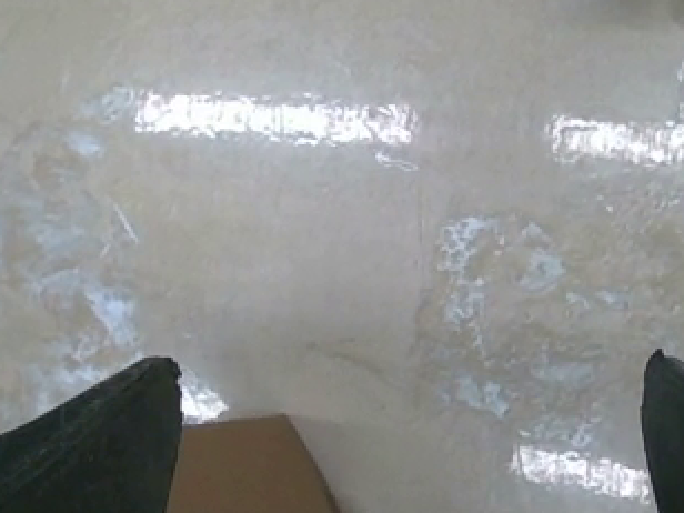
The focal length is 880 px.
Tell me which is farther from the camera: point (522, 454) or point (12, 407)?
point (12, 407)

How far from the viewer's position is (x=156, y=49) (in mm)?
373

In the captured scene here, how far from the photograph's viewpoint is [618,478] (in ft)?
1.02

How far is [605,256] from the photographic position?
30.9 centimetres

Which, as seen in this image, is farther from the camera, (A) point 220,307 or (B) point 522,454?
(A) point 220,307

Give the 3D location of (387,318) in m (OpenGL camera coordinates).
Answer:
(0.018, -0.024, -0.341)

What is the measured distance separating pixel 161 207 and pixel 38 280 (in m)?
0.07

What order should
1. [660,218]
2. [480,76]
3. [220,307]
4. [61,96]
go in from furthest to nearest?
1. [61,96]
2. [220,307]
3. [480,76]
4. [660,218]

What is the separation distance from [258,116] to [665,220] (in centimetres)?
16.4

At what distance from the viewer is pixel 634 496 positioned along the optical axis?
309mm

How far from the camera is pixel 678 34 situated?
11.67 inches

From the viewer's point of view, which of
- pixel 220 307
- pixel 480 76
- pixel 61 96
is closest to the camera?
pixel 480 76

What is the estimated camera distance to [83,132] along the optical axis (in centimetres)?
38.8

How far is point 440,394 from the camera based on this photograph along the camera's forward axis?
33.4 centimetres

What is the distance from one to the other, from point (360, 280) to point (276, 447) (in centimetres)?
7.2

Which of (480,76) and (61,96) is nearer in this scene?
(480,76)

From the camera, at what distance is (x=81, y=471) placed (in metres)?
0.11

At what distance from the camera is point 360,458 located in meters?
0.35

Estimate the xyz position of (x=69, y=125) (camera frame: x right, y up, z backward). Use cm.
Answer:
(-11.7, 5.7, -39.1)

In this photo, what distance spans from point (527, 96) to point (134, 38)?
16.9cm

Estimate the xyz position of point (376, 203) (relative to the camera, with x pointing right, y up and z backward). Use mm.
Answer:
(14, 21, -340)

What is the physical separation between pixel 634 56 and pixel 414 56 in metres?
0.08

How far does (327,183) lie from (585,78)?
0.349 ft
